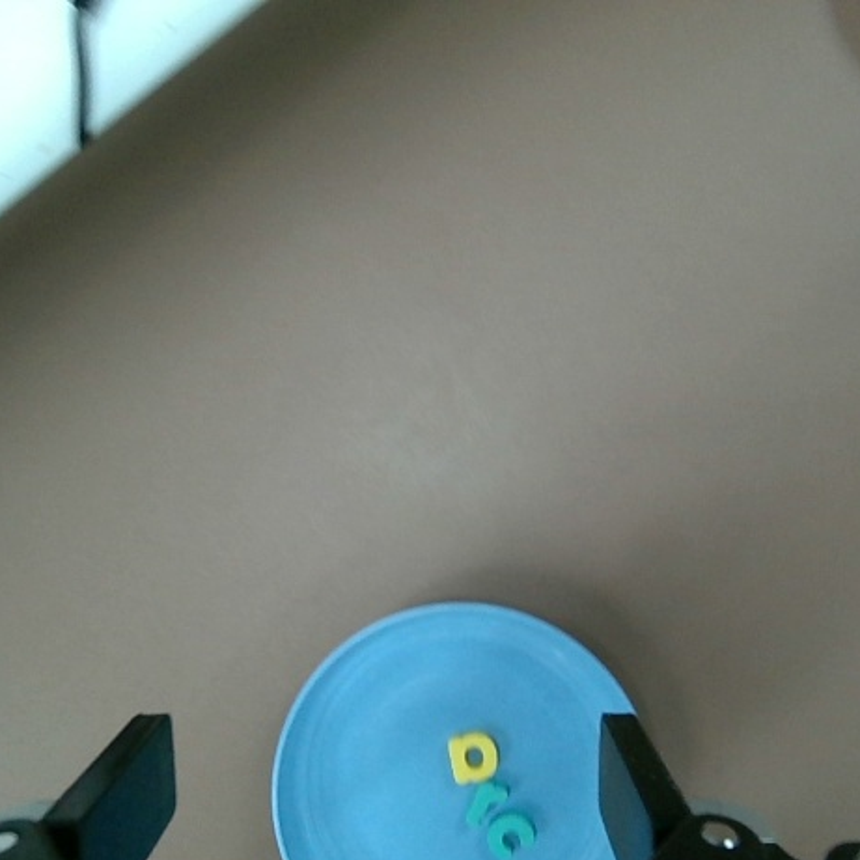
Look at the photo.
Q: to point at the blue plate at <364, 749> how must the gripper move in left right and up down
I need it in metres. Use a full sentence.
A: In the plane normal to the approach direction, the tool must move to align with the blue plate at <364, 749> by 0.028 metres to the left and 0.115 metres down.
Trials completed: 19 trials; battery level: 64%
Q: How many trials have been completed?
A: 19 trials
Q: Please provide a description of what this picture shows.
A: The picture shows a blue plate holding a yellow letter-shaped piece and two teal ones on a plain brownish-grey surface, with the dark fingers of a gripper at the lower left and lower right.
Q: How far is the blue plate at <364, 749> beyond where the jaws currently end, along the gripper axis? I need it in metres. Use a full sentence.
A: Only counting the approach direction, the blue plate at <364, 749> is forward of the fingertip plane by 0.214 metres.
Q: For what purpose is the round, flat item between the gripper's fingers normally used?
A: Serving or holding food
